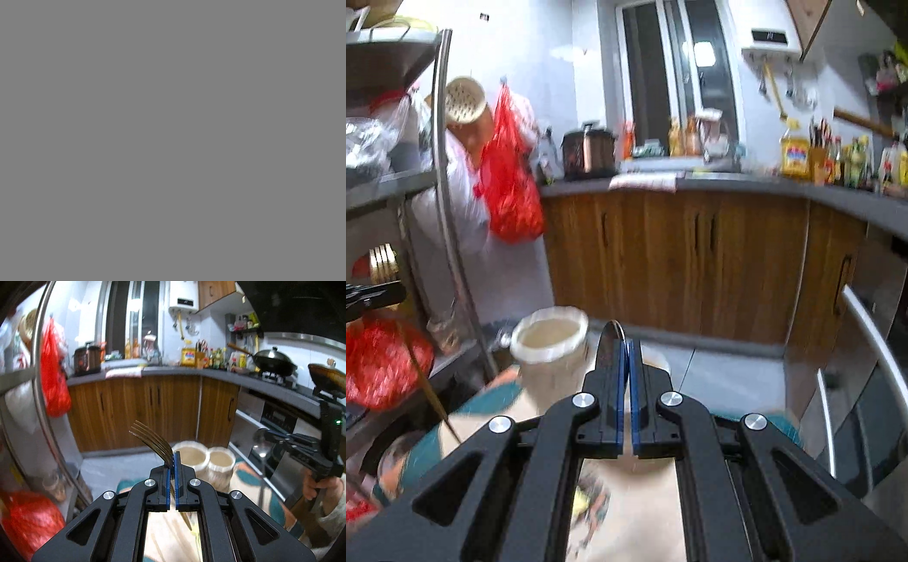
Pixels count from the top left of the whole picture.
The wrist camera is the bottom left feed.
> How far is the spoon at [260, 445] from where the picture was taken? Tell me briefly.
The depth is 8.7 inches.
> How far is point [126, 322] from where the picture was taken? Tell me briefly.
The depth is 48.5 inches.
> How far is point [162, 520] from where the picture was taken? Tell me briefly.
The depth is 10.3 inches.
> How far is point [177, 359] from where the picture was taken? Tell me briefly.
The depth is 55.4 inches.
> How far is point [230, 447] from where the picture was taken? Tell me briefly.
The depth is 29.8 inches.
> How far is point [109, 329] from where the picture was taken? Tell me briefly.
The depth is 47.6 inches.
